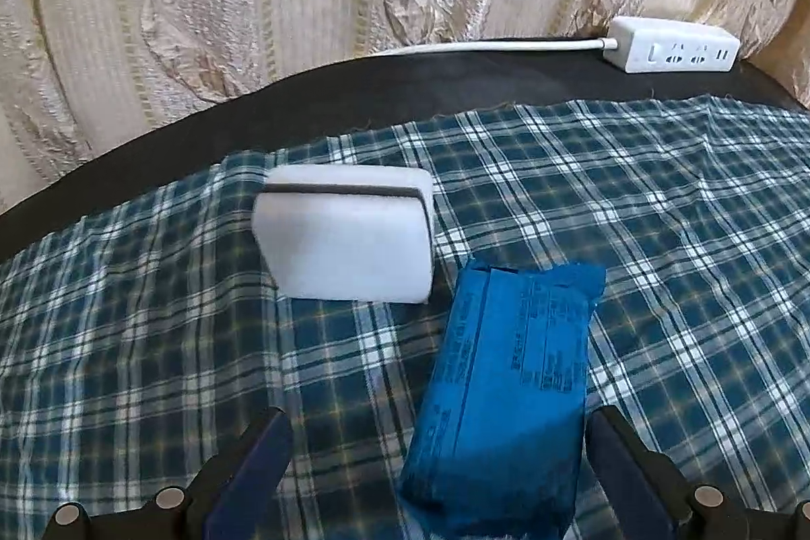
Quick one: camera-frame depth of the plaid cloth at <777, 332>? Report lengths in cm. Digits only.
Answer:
14.7
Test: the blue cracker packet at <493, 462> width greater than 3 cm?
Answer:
yes
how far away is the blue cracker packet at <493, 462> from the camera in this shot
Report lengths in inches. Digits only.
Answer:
4.1
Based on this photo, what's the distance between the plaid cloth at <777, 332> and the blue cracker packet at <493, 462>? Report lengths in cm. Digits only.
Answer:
15.2
